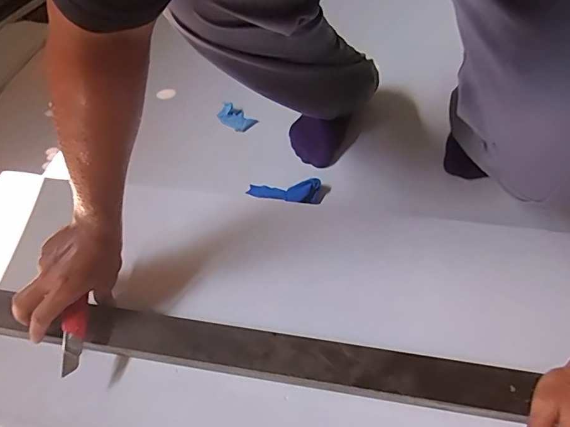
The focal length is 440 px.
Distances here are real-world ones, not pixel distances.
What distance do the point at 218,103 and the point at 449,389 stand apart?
2.104 feet

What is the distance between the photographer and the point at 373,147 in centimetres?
83.9

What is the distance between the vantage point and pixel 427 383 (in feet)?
1.643

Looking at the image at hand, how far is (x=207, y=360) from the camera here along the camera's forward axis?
0.530 m

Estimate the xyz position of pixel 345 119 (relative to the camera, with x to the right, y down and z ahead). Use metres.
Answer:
(0.110, -0.172, 0.814)

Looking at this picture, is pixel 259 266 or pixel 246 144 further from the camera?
pixel 246 144

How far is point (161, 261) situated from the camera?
2.138 ft

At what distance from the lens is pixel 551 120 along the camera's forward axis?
0.397 meters

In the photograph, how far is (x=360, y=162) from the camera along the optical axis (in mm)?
820

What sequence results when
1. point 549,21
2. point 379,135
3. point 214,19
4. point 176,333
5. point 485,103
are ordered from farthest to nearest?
point 379,135, point 176,333, point 214,19, point 485,103, point 549,21

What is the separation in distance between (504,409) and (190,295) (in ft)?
1.348

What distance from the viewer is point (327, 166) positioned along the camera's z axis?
806 millimetres

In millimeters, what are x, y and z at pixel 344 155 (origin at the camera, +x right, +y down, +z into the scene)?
(109, -107, 815)

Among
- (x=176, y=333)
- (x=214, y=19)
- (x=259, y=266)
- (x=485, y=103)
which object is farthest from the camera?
(x=259, y=266)

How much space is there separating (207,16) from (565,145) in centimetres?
37.9

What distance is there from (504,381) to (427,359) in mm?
87

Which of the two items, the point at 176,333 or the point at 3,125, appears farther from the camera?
the point at 3,125

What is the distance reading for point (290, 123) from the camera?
86.4 centimetres

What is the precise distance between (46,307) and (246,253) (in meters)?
0.284

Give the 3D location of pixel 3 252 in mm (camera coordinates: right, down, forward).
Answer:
(-470, 66, 730)

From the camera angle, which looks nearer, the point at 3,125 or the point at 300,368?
the point at 300,368

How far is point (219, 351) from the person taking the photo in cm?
53.2

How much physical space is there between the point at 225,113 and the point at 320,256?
356 mm
